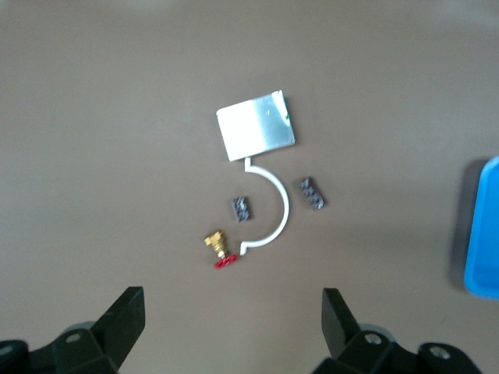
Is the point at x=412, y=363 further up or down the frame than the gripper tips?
down
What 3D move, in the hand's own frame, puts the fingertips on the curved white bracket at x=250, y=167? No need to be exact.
right 0.01 metres, up 0.07 metres and forward 0.44 metres
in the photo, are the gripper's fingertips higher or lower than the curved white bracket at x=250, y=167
lower
